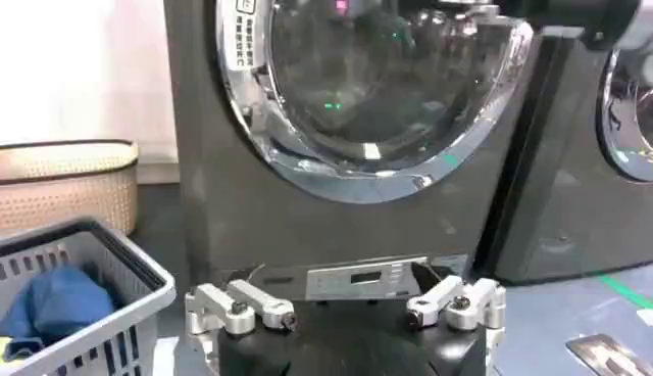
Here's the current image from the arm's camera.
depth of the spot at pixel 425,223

0.76 m

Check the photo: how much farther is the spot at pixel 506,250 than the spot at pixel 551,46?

0.21 m

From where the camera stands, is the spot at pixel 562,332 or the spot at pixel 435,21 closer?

The spot at pixel 435,21

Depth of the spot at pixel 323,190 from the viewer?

0.61 m

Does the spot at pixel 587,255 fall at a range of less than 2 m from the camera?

Yes

